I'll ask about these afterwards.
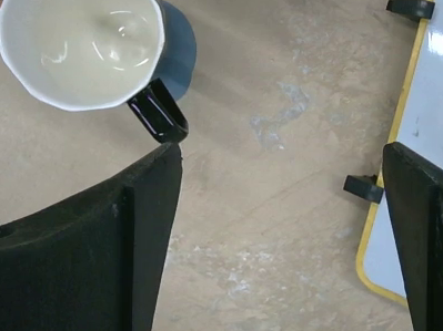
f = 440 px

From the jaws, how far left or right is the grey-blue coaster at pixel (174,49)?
Around 8.5 centimeters to the left.

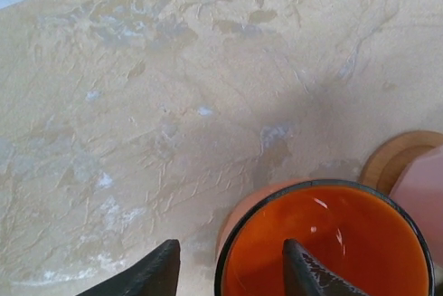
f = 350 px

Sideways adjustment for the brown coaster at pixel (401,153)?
Approximately 10.8 centimeters to the right.

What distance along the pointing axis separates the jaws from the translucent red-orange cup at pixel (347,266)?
About 2.0 centimeters.

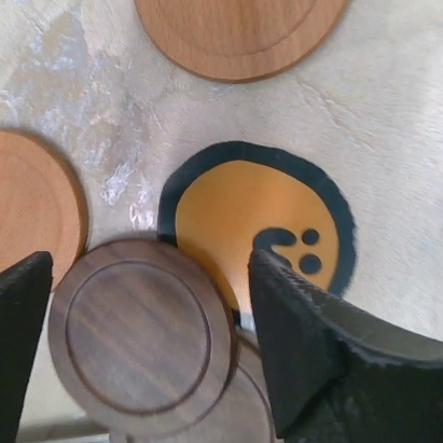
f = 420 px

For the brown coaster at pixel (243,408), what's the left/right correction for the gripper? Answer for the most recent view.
It comes to 4.2 centimeters to the right.

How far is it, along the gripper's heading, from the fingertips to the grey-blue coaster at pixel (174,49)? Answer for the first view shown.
16.7 centimeters or so.

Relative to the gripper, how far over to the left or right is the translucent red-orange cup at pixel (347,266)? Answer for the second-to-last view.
Something like 6.4 centimeters to the right.

